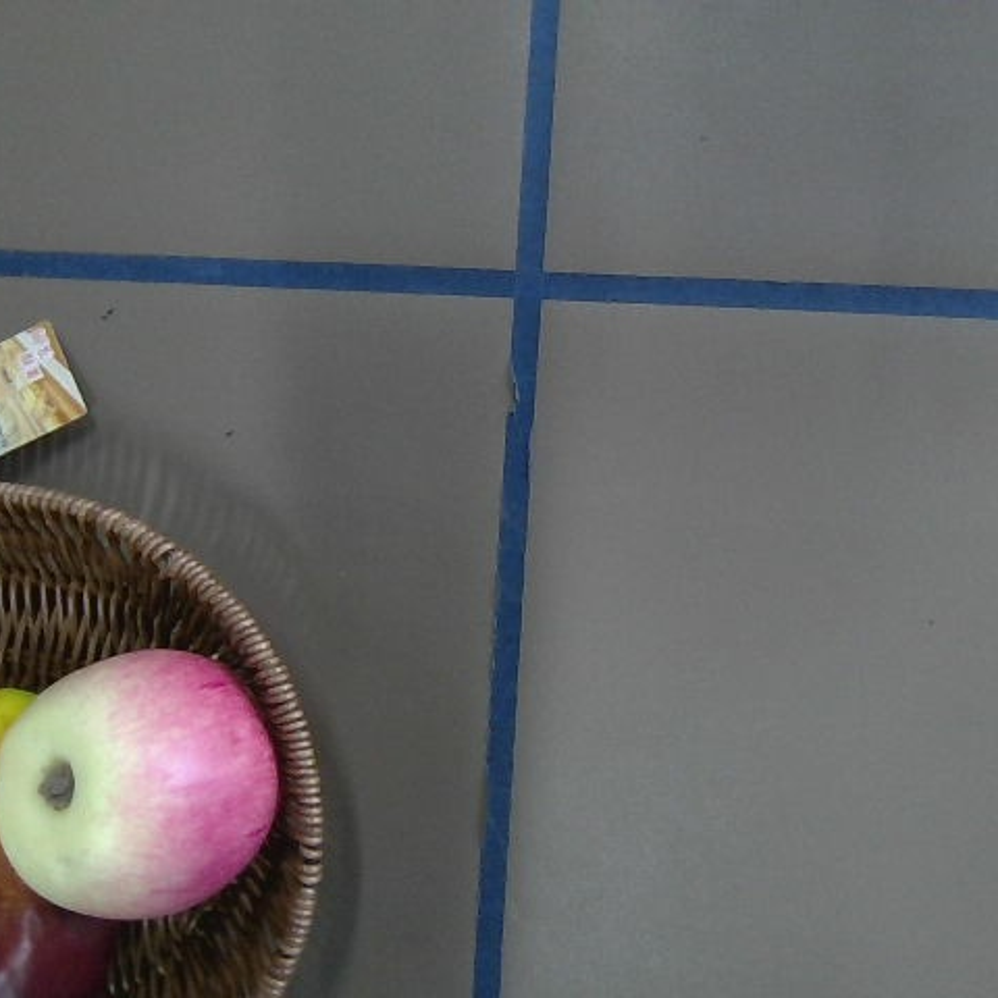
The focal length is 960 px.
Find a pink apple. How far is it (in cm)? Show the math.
Location: (134, 780)
Edges: (93, 666), (175, 911)
Size in the image = √((175 - 93)² + (911 - 666)²) = 258 px
Actual size ≈ 7.7 cm
Depth = focal length × actual size / size in the image = 960 × 7.7 / 258 = 28.7 cm
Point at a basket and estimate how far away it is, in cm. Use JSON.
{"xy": [55, 583], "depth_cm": 35.2}
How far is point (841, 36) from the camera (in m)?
0.334
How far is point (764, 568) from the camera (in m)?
0.340
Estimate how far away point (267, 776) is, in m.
0.303
